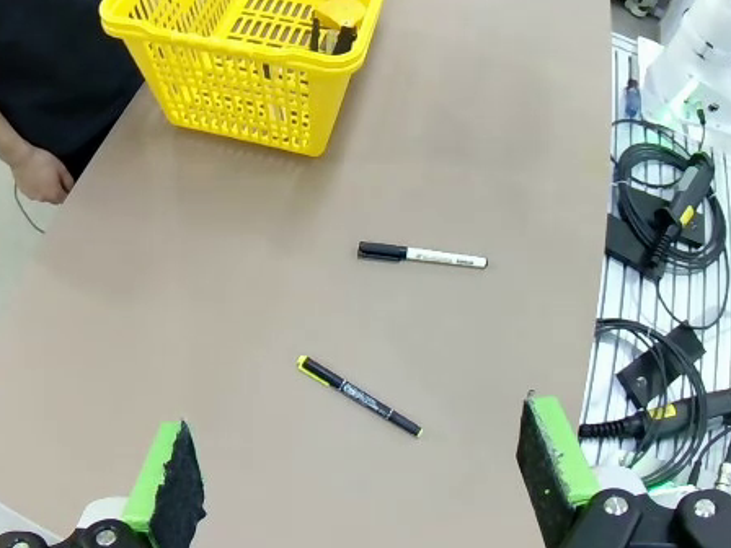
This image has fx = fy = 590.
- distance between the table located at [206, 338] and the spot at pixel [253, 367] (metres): 0.06
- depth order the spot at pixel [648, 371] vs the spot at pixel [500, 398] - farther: spot at pixel [648, 371]
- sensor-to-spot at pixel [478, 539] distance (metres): 0.50
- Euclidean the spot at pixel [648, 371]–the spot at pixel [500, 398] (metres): 0.30
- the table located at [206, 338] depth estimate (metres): 0.56
